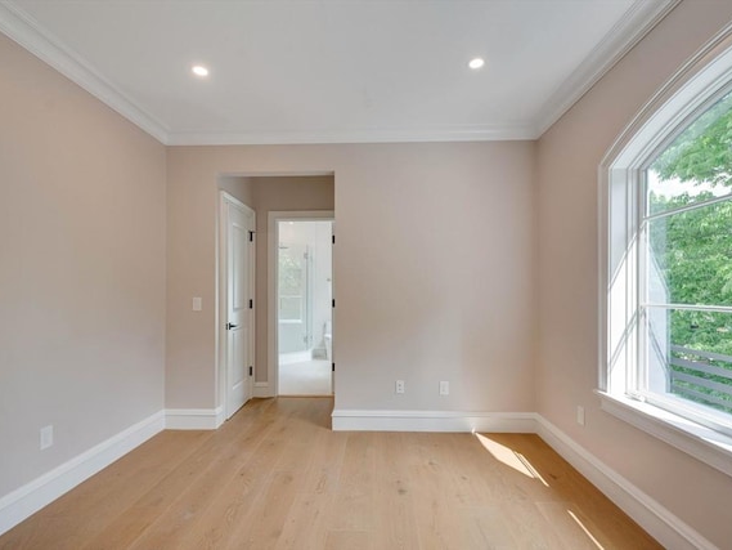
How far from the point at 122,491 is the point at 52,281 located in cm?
135

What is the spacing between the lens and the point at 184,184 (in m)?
2.99

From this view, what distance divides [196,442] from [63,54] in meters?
2.81

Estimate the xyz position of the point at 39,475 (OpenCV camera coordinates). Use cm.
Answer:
(-185, 113, 186)

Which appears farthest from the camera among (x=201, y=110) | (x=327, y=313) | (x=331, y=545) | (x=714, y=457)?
(x=327, y=313)

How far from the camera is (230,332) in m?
3.24

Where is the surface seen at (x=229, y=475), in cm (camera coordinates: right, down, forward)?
(-92, 135, 220)

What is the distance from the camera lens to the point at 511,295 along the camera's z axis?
9.41 feet

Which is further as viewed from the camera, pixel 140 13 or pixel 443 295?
pixel 443 295

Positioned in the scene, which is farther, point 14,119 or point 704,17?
point 14,119

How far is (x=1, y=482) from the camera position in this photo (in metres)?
1.67

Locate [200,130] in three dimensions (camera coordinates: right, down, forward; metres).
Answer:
(-1.48, -1.29, 2.93)

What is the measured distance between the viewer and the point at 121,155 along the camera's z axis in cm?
250

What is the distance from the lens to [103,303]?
2311mm

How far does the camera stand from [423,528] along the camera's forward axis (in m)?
1.72

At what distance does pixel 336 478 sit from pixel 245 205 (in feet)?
9.01

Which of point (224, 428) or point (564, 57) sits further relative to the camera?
point (224, 428)

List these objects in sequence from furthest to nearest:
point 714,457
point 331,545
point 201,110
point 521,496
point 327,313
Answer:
1. point 327,313
2. point 201,110
3. point 521,496
4. point 331,545
5. point 714,457

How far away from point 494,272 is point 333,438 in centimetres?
198

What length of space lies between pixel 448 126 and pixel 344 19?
1.40 meters

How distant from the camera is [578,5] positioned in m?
1.63

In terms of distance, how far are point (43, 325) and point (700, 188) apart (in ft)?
11.7

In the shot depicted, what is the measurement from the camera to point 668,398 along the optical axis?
5.66 feet
